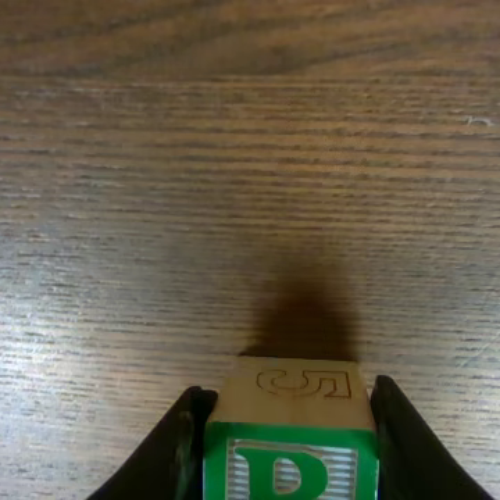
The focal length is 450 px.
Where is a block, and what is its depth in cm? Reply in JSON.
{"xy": [288, 432], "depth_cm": 7.6}
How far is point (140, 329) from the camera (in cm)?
11.0
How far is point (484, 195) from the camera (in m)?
0.091
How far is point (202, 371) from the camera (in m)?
0.112
